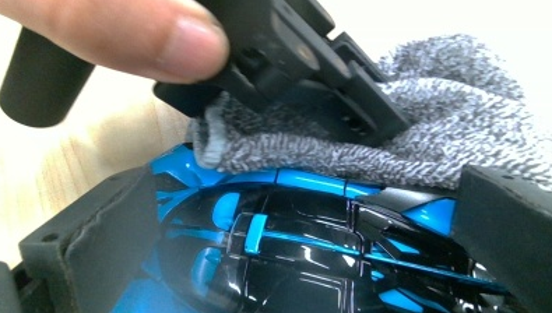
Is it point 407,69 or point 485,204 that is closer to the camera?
point 485,204

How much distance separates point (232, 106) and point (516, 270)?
0.089m

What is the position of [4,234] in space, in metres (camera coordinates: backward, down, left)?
(-0.119, 0.031, 0.107)

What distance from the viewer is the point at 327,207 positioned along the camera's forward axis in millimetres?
96

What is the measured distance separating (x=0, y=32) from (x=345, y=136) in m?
0.234

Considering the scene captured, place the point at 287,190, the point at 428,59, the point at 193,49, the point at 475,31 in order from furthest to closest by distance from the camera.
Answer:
the point at 475,31, the point at 428,59, the point at 287,190, the point at 193,49

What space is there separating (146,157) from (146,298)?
7.5 centimetres

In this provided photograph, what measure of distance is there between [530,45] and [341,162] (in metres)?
0.175

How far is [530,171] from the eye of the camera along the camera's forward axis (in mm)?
88

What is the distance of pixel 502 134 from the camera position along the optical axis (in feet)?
0.339

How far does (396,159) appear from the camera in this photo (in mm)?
106

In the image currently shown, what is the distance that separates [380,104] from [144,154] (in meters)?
0.105

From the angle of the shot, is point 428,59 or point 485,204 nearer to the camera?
point 485,204

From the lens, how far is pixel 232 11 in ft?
0.223

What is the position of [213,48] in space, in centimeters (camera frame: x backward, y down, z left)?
(-6.5, -2.3, 1.3)

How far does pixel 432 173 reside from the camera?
0.329ft

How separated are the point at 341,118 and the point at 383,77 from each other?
0.111ft

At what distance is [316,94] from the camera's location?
3.54 inches

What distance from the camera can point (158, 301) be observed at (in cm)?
8.3

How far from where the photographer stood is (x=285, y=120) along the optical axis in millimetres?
110

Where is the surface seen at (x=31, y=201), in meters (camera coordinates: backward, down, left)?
(-0.128, 0.019, 0.103)

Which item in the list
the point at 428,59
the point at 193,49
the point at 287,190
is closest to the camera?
the point at 193,49

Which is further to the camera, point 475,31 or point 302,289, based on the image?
point 475,31
